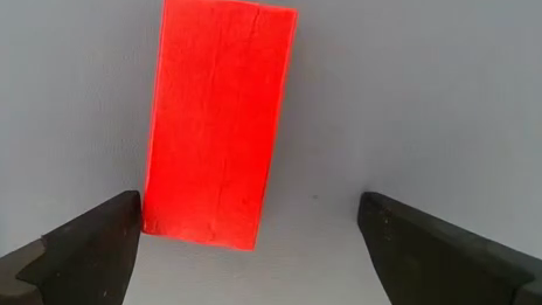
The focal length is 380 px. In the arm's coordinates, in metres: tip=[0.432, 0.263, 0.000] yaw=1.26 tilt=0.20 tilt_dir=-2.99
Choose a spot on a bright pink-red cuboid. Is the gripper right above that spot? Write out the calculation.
Bright pink-red cuboid: at (217, 119)
Going straight down, the gripper lands at: (253, 213)
Error right in the picture ≈ -0.009 m
Error up in the picture ≈ 0.030 m
Picture right, in the arm's axes = (cos(yaw), sin(yaw)) = (cos(1.26), sin(1.26)) = (0.306, 0.952)
Picture up, in the arm's axes = (-sin(yaw), cos(yaw)) = (-0.952, 0.306)
Move = error right × picture right + error up × picture up = -0.009 × (0.306, 0.952) + 0.030 × (-0.952, 0.306) = (-0.031, 0.001) m
New position = tip + move = (0.432, 0.263) + (-0.031, 0.001) = (0.401, 0.264) m
Distance to move = √((-0.031)² + 0.001²) = 0.031 m
Lined up (within 0.02 m)? 0.031 ≥ 0.02, so no
